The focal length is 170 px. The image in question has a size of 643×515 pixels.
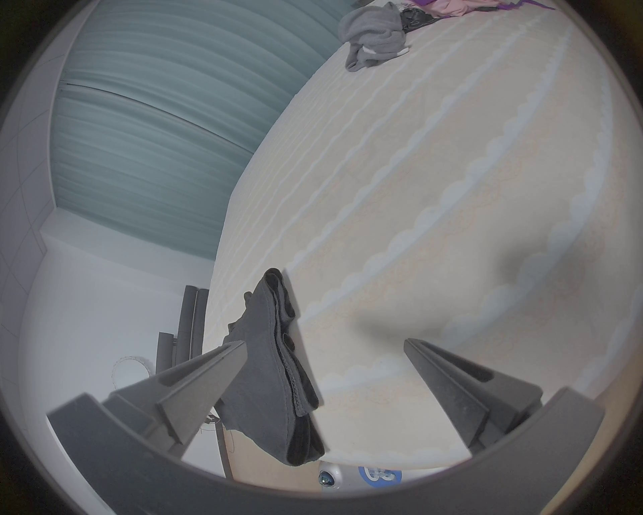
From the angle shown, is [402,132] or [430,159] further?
[402,132]

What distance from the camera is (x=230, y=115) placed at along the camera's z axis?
1043 mm

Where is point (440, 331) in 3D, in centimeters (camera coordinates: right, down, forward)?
(7.5, 4.6, 9.1)

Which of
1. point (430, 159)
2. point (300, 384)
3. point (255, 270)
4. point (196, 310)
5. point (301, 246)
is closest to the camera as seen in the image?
point (430, 159)

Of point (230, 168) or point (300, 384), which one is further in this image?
point (230, 168)

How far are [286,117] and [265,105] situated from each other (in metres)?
0.703

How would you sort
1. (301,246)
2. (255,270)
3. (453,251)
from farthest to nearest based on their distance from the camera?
(255,270) → (301,246) → (453,251)

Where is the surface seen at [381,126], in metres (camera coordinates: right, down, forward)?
(0.076, -0.164, 0.180)

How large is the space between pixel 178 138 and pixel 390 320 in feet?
6.177

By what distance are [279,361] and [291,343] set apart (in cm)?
2.6

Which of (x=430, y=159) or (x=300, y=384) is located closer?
(x=430, y=159)

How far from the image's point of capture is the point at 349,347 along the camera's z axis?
0.137 m

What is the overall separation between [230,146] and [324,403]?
1.752 meters

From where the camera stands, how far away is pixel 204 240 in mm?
1989

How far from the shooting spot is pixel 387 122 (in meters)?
0.175

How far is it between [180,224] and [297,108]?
1943mm

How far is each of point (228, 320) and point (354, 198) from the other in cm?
42.5

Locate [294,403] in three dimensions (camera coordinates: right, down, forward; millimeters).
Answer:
(-28, 152, 148)

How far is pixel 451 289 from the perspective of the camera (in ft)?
0.306

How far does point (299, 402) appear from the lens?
0.474 feet

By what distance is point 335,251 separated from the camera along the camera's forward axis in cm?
18.3

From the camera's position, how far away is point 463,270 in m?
0.091

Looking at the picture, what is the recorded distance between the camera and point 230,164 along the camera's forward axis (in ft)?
4.492
